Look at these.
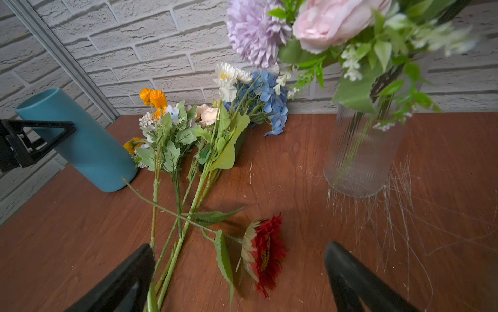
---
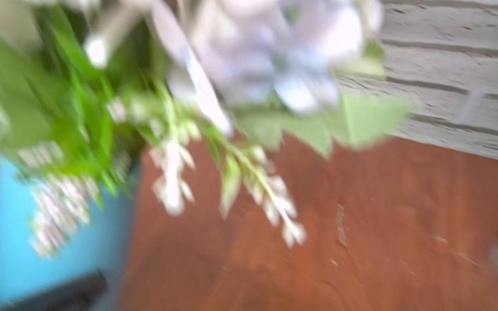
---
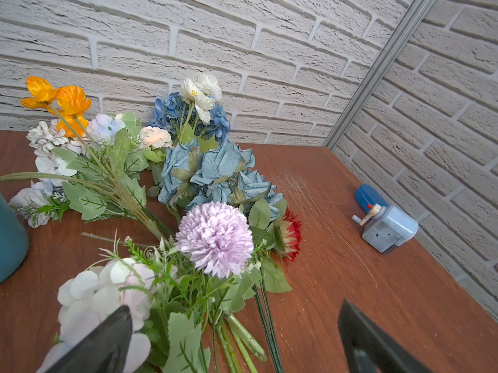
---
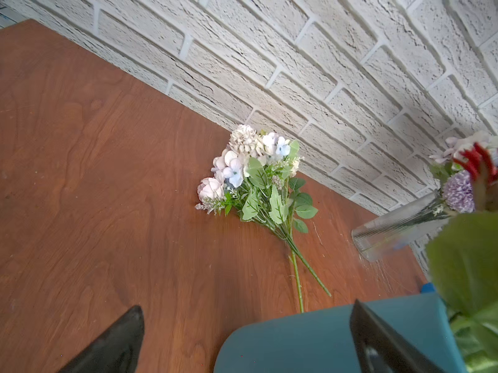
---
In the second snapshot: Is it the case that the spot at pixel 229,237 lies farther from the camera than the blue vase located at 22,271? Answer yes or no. Yes.
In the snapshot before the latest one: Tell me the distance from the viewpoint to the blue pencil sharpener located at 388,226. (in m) 0.444 m.
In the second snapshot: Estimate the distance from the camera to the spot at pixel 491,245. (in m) 0.371 m.
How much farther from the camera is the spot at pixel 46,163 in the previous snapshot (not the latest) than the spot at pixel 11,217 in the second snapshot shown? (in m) 0.142 m.
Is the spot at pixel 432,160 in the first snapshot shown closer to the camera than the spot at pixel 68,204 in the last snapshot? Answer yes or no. No.
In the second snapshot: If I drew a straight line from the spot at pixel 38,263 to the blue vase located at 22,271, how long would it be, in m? 0.010 m.
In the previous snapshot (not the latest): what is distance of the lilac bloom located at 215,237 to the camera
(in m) 0.152 m.
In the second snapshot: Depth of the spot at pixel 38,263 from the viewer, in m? 0.135 m.
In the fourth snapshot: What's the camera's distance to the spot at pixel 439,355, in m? 0.093 m.
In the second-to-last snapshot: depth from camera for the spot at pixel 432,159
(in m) 0.573 m.
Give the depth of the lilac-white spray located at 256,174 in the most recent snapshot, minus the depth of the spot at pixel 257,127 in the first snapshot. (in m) -0.101 m.
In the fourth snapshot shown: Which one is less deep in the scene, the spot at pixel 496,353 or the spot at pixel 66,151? The spot at pixel 496,353.
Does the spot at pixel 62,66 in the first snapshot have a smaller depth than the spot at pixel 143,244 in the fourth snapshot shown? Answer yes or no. No.
